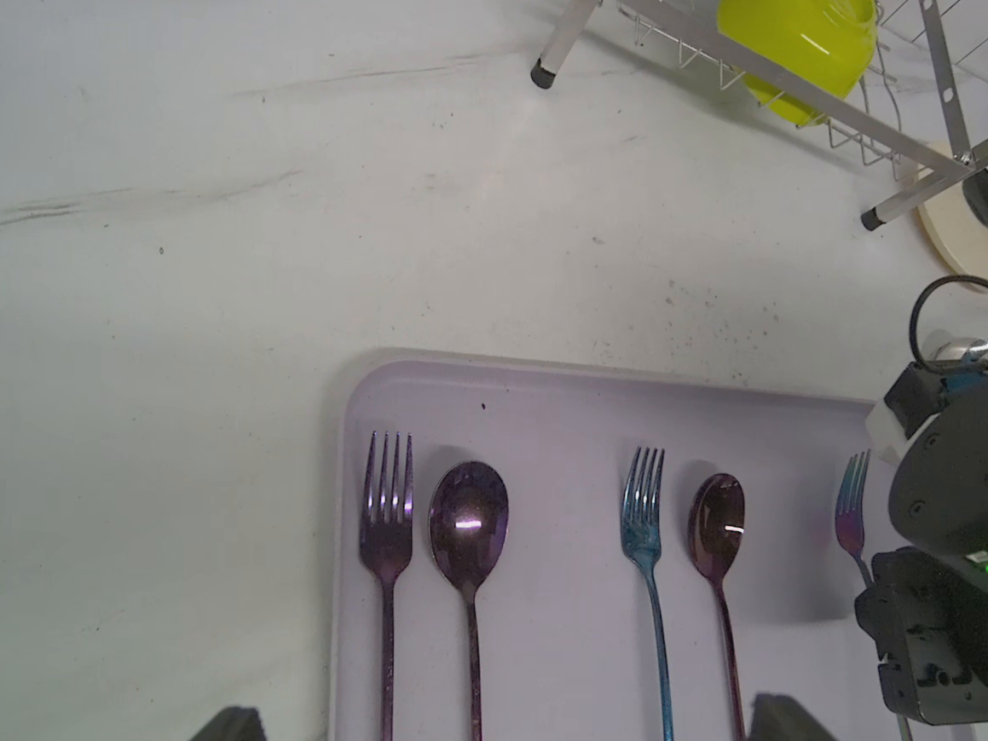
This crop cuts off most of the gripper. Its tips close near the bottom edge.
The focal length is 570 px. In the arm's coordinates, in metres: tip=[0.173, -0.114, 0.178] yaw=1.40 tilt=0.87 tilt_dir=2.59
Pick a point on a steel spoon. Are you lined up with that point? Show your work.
Steel spoon: pixel (470, 495)
Where the gripper would land, going straight down: (309, 646)
Gap right in the picture ≈ 0.065 m
Gap up in the picture ≈ 0.060 m
Picture right, in the arm's axes = (cos(yaw), sin(yaw)) = (cos(1.40), sin(1.40)) = (0.170, 0.985)
Picture up, in the arm's axes = (-sin(yaw), cos(yaw)) = (-0.985, 0.170)
Move = gap right × picture right + gap up × picture up = 0.065 × (0.170, 0.985) + 0.060 × (-0.985, 0.170) = (-0.048, 0.074) m
Goal = tip + move = (0.173, -0.114) + (-0.048, 0.074) = (0.125, -0.040) m
Length of the move = √((-0.048)² + 0.074²) = 0.088 m
Lined up (within 0.02 m)? 0.088 ≥ 0.02, so no
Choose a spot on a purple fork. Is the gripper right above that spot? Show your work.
Purple fork: pixel (384, 506)
Where the gripper would land, going straight down: (309, 646)
Gap right in the picture ≈ 0.029 m
Gap up in the picture ≈ 0.056 m
Picture right, in the arm's axes = (cos(yaw), sin(yaw)) = (cos(1.40), sin(1.40)) = (0.170, 0.985)
Picture up, in the arm's axes = (-sin(yaw), cos(yaw)) = (-0.985, 0.170)
Move = gap right × picture right + gap up × picture up = 0.029 × (0.170, 0.985) + 0.056 × (-0.985, 0.170) = (-0.050, 0.038) m
Goal = tip + move = (0.173, -0.114) + (-0.050, 0.038) = (0.123, -0.076) m
Length of the move = √((-0.050)² + 0.038²) = 0.063 m
Lined up (within 0.02 m)? 0.063 ≥ 0.02, so no
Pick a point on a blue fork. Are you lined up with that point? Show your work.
Blue fork: pixel (640, 502)
Where the gripper would land, going straight down: (309, 646)
Gap right in the picture ≈ 0.172 m
Gap up in the picture ≈ 0.064 m
Picture right, in the arm's axes = (cos(yaw), sin(yaw)) = (cos(1.40), sin(1.40)) = (0.170, 0.985)
Picture up, in the arm's axes = (-sin(yaw), cos(yaw)) = (-0.985, 0.170)
Move = gap right × picture right + gap up × picture up = 0.172 × (0.170, 0.985) + 0.064 × (-0.985, 0.170) = (-0.034, 0.180) m
Goal = tip + move = (0.173, -0.114) + (-0.034, 0.180) = (0.139, 0.066) m
Length of the move = √((-0.034)² + 0.180²) = 0.183 m
Lined up (within 0.02 m)? 0.183 ≥ 0.02, so no
